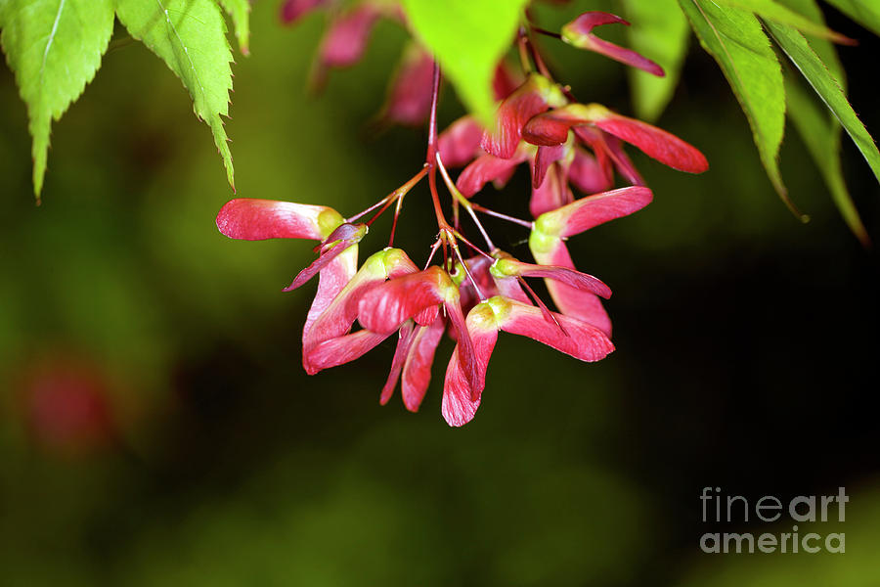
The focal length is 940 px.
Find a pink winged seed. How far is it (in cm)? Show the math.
Pixel: (272, 219)
Edges: (217, 218), (341, 221)
Size in the image = √((341 − 217)² + (221 − 218)²) = 124 px
True size ≈ 1.6 cm
Distance = focal length × true size ÷ size in the image = 940 × 1.6 ÷ 124 = 12.1 cm
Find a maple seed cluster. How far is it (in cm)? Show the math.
Pixel: (471, 266)
Edges: (303, 360), (659, 74)
Size in the image = √((659 − 303)² + (360 − 74)²) = 457 px
True size ≈ 5.7 cm
Distance = focal length × true size ÷ size in the image = 940 × 5.7 ÷ 457 = 11.7 cm
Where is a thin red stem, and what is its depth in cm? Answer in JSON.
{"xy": [501, 215], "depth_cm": 11.7}
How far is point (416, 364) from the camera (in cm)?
11.9
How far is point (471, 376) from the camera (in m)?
0.108
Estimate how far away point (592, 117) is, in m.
0.118
